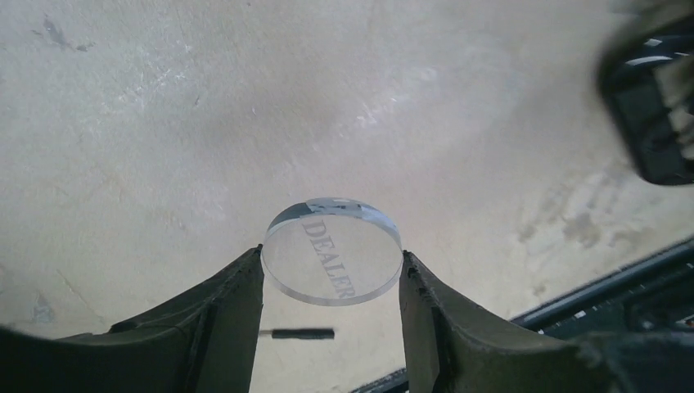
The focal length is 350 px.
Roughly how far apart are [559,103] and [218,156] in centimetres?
21.5

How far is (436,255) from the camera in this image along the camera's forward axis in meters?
0.279

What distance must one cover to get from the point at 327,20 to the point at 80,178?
0.531 feet

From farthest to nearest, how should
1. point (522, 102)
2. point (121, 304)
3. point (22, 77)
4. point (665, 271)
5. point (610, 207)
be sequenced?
point (665, 271)
point (610, 207)
point (121, 304)
point (522, 102)
point (22, 77)

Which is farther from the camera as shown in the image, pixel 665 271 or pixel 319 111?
pixel 665 271

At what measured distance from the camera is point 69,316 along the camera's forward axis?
247 millimetres

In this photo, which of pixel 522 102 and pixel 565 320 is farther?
pixel 565 320

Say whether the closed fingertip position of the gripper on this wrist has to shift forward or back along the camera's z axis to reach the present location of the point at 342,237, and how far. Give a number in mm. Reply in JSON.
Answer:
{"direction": "back", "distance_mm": 23}

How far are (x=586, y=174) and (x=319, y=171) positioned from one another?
200 mm

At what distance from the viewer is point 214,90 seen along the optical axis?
18.3cm

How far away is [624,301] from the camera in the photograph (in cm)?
35.7

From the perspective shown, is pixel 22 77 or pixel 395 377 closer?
pixel 22 77

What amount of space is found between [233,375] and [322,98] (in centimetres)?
14.5

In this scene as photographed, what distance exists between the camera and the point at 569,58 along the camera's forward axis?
0.209 metres

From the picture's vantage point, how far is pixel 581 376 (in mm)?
37

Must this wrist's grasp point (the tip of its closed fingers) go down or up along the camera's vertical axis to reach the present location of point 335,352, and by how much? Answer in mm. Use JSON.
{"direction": "down", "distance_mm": 117}

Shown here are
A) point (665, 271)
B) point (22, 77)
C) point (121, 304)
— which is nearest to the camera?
point (22, 77)

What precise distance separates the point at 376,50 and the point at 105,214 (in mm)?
186

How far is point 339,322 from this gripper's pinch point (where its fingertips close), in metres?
0.175

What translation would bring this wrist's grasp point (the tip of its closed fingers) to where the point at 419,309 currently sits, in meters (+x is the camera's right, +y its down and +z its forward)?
(0.027, 0.007, -0.048)

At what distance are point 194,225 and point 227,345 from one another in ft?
0.493

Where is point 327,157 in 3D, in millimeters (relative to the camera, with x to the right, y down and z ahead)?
(-15, -26, 216)

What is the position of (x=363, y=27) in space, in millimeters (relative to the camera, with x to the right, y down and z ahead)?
(6, -88, 180)

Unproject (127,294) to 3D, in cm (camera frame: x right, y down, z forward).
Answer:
(-15.9, 6.7, 24.5)

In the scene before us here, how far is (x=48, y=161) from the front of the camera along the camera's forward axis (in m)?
0.187

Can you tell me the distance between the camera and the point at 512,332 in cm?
6.8

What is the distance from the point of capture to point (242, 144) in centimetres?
20.2
